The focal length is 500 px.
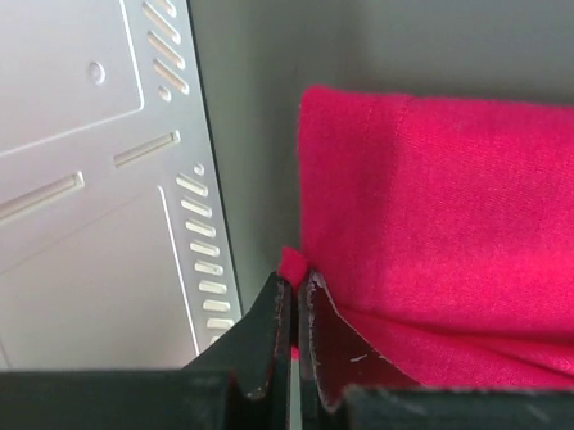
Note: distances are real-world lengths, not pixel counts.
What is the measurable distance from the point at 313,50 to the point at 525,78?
5.0 cm

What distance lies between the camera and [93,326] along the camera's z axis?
0.10m

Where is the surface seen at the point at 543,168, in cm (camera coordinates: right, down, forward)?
(5.5, -1.0, 10.7)

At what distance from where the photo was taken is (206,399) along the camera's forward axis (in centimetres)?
3.4

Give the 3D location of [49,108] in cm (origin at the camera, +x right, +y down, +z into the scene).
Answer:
(-4.3, -1.9, 9.1)

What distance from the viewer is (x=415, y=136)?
0.373ft

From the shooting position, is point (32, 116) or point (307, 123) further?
point (307, 123)

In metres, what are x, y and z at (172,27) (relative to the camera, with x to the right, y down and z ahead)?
(-0.028, -0.046, 0.124)

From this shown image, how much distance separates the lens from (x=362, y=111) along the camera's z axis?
118 millimetres

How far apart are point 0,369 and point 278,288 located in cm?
6.4

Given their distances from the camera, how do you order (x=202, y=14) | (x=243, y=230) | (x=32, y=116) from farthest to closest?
(x=243, y=230) > (x=202, y=14) > (x=32, y=116)

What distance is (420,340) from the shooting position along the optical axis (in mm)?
129

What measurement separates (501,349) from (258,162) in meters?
0.08

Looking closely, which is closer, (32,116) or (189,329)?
(32,116)

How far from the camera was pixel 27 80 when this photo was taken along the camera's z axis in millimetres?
86

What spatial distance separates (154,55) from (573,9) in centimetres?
9.2

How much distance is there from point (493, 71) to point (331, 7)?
0.04 metres

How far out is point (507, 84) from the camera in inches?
4.42

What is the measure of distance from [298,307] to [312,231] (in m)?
0.03

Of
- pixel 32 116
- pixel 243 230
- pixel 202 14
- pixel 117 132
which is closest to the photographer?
pixel 32 116

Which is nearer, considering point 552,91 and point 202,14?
point 552,91

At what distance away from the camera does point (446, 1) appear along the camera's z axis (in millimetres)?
110

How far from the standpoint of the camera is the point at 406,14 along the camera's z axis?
114mm
